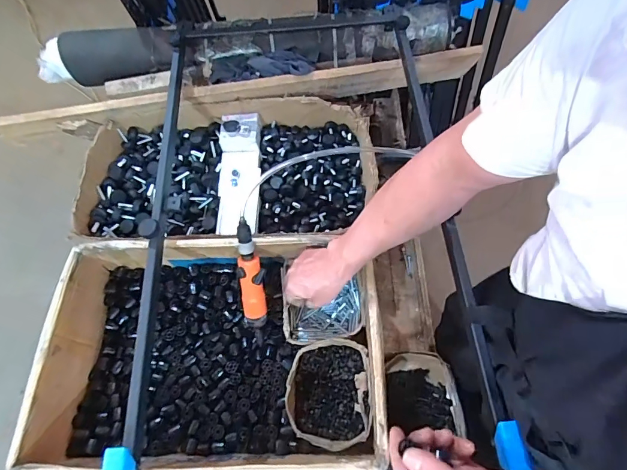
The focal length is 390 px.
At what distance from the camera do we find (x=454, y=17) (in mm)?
906

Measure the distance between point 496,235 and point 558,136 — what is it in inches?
28.74

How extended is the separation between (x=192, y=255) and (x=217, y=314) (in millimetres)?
122

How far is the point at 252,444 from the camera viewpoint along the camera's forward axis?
2.212 feet

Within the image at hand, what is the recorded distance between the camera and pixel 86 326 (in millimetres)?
715

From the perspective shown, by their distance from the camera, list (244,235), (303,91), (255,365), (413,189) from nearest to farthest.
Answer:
(413,189), (244,235), (255,365), (303,91)

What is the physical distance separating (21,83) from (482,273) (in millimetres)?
2295

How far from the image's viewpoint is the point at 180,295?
30.13 inches

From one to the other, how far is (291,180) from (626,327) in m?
0.652

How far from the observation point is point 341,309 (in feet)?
2.482

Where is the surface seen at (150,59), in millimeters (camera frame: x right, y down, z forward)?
(-380, -412, 887)

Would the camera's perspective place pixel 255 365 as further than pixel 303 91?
No

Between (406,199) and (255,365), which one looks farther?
(255,365)

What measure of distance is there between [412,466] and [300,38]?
813 mm

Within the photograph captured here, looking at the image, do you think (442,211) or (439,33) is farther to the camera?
(439,33)

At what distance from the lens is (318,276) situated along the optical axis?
62.6 centimetres

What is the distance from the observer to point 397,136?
0.992m

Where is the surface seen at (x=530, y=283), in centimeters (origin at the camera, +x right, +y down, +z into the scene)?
(22.7, 5.0, 41.4)

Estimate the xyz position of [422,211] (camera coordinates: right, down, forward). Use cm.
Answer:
(13.8, -3.0, 49.5)

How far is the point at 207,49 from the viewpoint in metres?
0.871

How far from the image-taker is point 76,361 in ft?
2.220

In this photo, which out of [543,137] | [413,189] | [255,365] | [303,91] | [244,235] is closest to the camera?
[543,137]

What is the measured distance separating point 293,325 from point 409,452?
363 millimetres
